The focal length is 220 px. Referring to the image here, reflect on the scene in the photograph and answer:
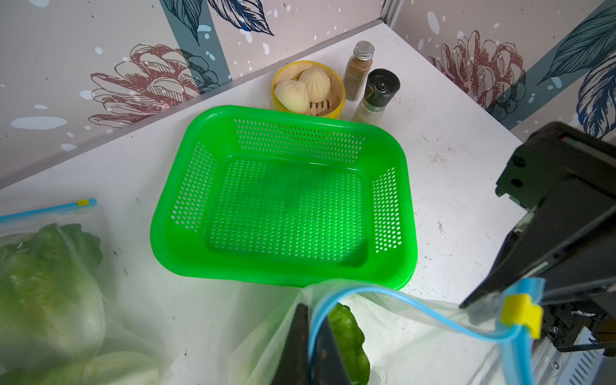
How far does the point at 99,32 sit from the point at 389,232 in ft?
1.921

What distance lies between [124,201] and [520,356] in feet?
1.731

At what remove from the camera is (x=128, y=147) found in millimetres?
443

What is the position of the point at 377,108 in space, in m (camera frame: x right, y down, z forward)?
(0.141, -0.148, 0.428)

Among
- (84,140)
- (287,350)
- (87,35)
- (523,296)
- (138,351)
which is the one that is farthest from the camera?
(84,140)

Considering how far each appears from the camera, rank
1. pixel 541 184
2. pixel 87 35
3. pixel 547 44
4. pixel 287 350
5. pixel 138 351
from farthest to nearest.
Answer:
pixel 547 44
pixel 87 35
pixel 138 351
pixel 541 184
pixel 287 350

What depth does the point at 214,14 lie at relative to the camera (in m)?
0.454

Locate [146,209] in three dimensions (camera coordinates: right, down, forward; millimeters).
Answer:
(-295, 37, 396)

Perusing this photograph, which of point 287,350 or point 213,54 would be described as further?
point 213,54

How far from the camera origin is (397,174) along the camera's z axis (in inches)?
14.65

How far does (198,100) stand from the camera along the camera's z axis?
0.531 metres

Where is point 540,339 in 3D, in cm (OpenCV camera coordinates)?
(40.3, 24.5, 37.2)

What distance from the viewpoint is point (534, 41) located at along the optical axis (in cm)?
50.7

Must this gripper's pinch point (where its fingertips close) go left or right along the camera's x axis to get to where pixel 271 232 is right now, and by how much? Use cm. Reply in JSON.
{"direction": "left", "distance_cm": 6.6}

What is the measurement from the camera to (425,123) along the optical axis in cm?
54.5

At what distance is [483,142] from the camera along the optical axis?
1.764 ft

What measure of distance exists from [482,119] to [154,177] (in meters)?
0.790

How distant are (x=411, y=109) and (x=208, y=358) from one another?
2.114 ft

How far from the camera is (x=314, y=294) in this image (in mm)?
94

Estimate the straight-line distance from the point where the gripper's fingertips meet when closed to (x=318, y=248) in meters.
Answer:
0.305

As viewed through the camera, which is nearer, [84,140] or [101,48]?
[101,48]

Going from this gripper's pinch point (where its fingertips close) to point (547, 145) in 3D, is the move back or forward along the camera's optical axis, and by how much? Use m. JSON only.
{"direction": "forward", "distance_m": 0.024}

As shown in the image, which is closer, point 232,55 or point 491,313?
point 491,313

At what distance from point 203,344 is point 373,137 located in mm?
420

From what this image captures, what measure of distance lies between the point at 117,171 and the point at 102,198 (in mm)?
55

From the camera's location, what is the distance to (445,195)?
46.7 cm

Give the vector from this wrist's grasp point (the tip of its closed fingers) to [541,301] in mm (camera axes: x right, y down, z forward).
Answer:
(110, -1, 5)
